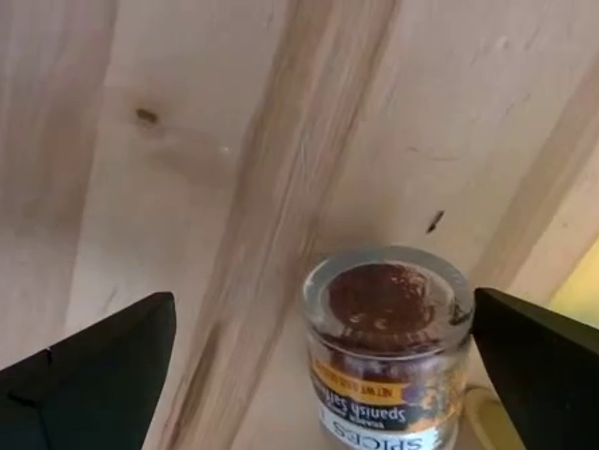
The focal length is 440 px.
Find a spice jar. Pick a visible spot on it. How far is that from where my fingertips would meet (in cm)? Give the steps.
Where the fingertips would meet: pixel (335, 314), depth ≈ 10.9 cm
Spice jar: pixel (386, 353), depth ≈ 9.7 cm
Forward = object depth − fingertip depth = 9.7 − 10.9 = -1.2 cm
Right of the fingertips ≈ 1.0 cm
Down from the fingertips ≈ 0.7 cm
Total distance = √(forward² + right² + down²) = √((-1.2)² + 1.0² + 0.7²) = 1.7 cm
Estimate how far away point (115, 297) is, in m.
0.113
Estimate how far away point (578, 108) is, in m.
0.119
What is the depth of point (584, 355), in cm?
7.7
